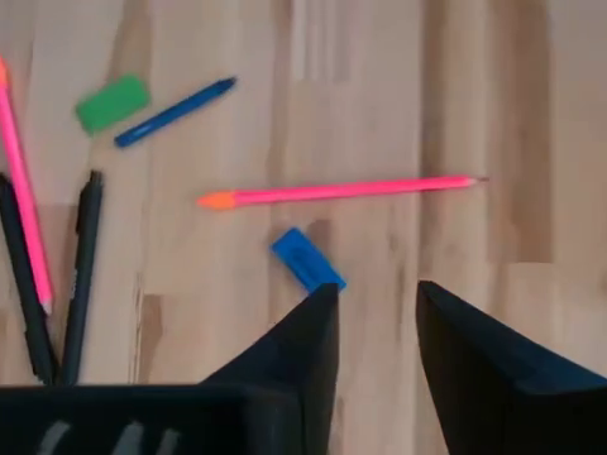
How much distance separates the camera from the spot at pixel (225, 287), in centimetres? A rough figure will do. Roughly 27 cm from the viewpoint.
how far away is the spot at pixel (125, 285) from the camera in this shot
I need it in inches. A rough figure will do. Looks like 11 in.
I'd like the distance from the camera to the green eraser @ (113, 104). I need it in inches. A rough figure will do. Depth: 11 in.
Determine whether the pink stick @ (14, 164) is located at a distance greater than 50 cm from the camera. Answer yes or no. no
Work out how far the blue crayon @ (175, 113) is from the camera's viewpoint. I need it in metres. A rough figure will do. That's 0.28 m.
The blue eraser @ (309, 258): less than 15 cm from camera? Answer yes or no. no
